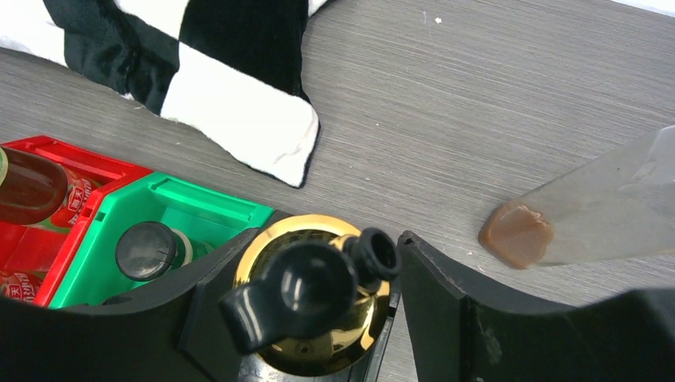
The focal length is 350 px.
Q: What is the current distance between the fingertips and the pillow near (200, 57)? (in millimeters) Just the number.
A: 207
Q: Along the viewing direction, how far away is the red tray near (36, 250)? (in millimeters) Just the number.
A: 329
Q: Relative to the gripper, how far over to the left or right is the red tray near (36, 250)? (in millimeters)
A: left 284
